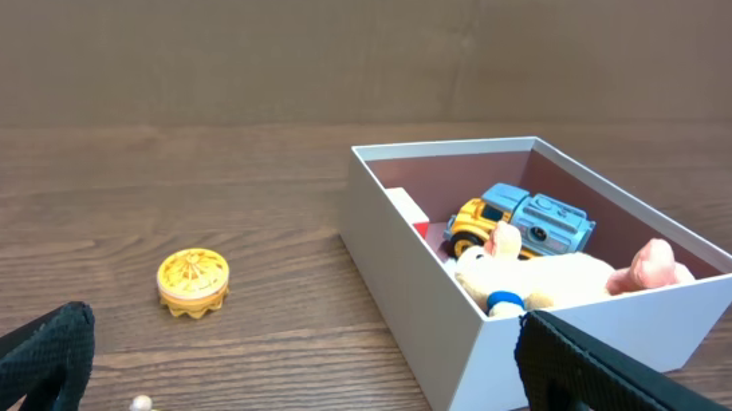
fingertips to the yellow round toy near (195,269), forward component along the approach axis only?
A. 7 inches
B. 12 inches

A

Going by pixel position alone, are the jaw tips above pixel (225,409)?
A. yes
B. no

A

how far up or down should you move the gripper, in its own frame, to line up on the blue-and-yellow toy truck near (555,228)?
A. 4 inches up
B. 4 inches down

B

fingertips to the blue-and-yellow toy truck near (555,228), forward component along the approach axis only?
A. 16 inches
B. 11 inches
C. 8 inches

C

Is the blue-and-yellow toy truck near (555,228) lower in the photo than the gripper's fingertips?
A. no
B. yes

A

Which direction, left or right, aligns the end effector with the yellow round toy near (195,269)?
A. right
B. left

B

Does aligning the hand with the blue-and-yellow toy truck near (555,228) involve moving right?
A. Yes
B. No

A

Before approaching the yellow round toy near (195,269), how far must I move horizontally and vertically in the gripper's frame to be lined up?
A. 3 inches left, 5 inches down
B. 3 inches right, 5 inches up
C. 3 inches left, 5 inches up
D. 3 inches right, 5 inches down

A

